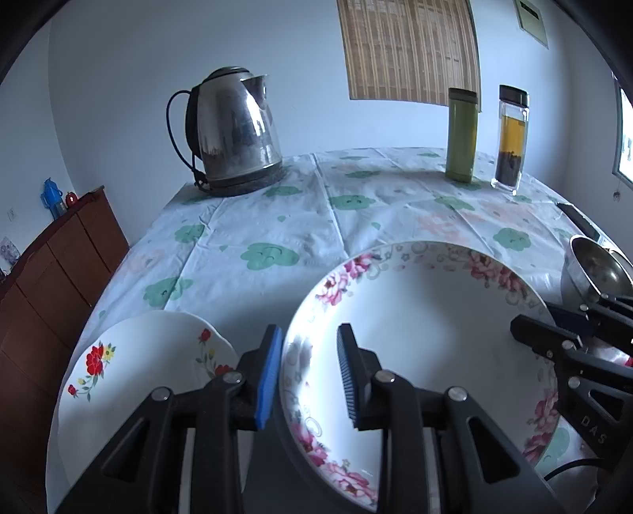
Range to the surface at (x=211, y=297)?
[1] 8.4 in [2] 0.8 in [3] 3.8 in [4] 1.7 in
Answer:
[1] 8.4 in
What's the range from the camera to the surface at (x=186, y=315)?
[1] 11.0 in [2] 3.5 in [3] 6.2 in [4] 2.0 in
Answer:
[3] 6.2 in
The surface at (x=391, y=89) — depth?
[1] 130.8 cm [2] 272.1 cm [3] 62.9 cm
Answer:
[1] 130.8 cm
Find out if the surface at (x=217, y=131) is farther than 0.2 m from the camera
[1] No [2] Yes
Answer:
[2] Yes
